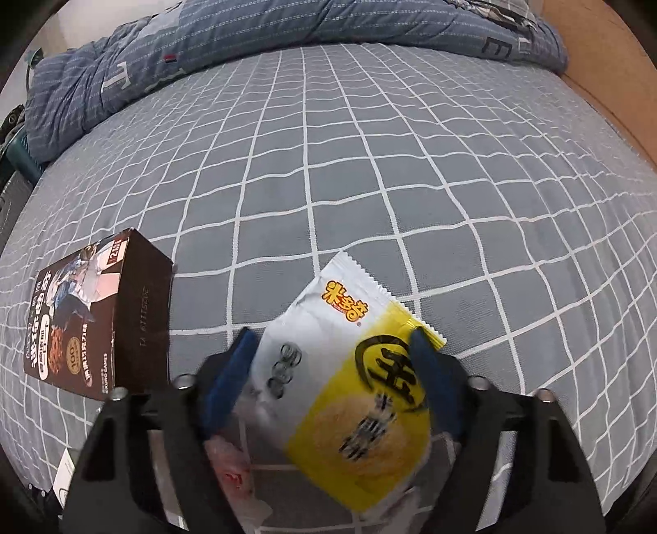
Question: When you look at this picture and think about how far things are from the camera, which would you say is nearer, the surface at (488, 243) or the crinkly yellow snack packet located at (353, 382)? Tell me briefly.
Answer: The crinkly yellow snack packet located at (353, 382), I think.

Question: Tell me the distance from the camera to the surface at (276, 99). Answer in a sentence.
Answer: It's about 27.2 centimetres away.

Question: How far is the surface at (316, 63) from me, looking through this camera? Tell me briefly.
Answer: 36.5 centimetres, roughly.

